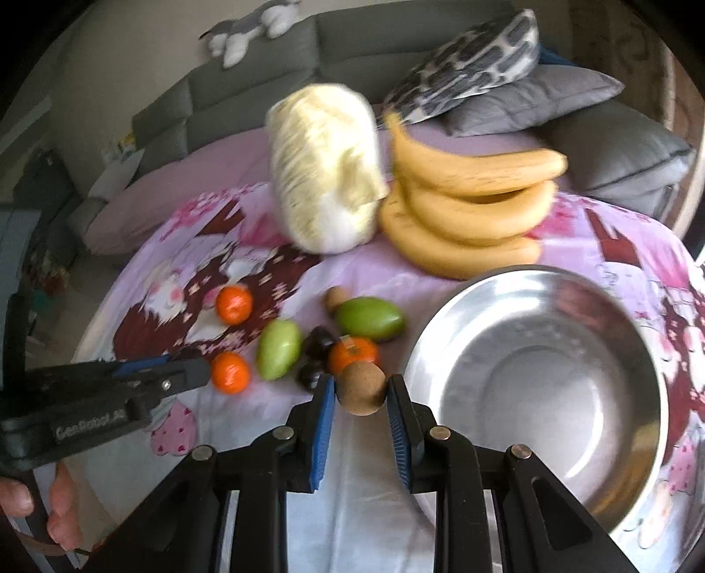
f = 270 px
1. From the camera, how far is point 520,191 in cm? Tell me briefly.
About 21.3 centimeters.
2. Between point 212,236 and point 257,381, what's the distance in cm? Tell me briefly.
Close to 27.1 centimeters.
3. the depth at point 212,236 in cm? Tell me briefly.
Point 212,236 sits about 37.2 centimeters away.
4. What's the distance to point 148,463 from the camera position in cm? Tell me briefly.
The camera is 18.2 centimeters from point 148,463.
